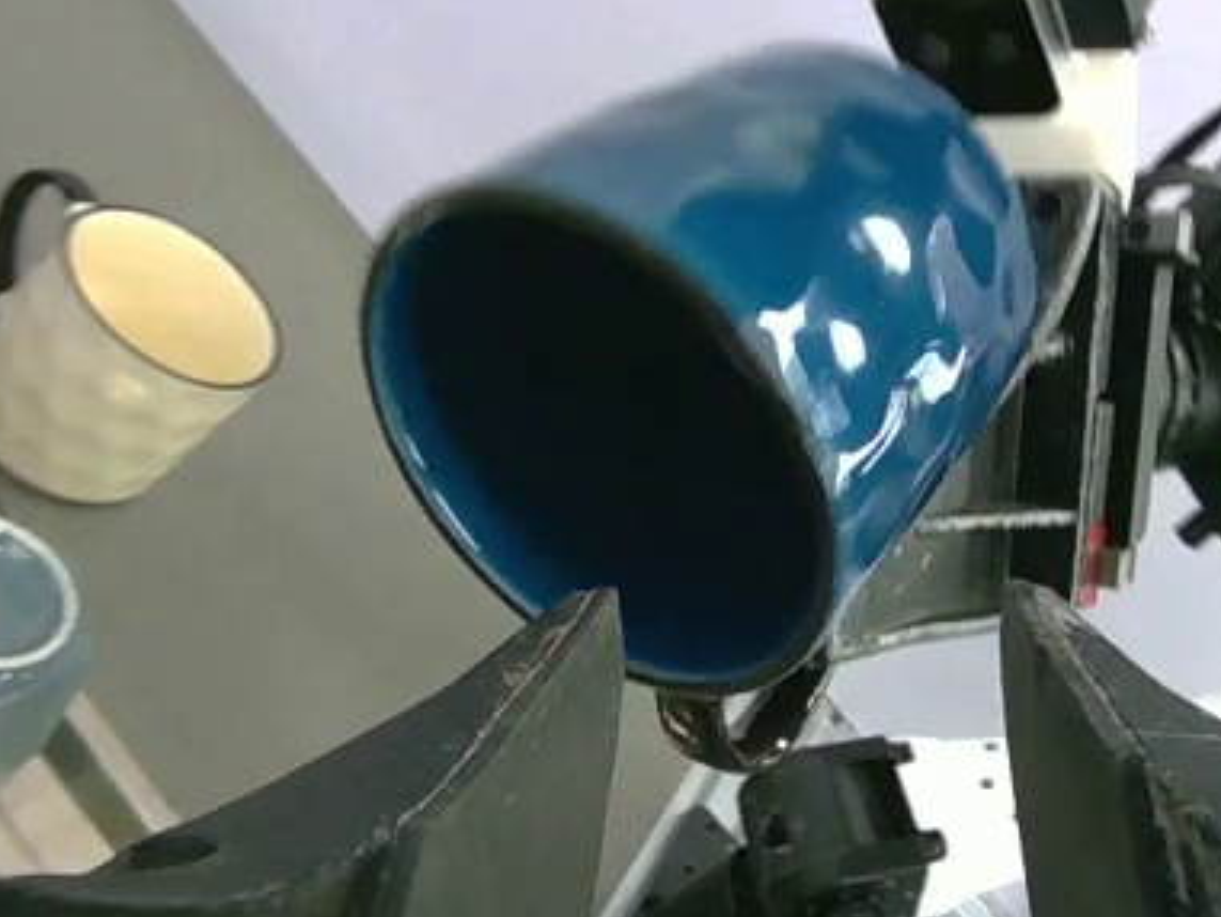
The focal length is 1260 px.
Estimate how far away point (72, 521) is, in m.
0.485
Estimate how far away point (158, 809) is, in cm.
43.2
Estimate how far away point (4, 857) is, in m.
0.389
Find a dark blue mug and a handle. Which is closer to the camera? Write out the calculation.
Dark blue mug: at (735, 248), depth ≈ 16.8 cm
Handle: at (36, 181), depth ≈ 48.8 cm
Compare the depths: 16.8 < 48.8
Closer: dark blue mug
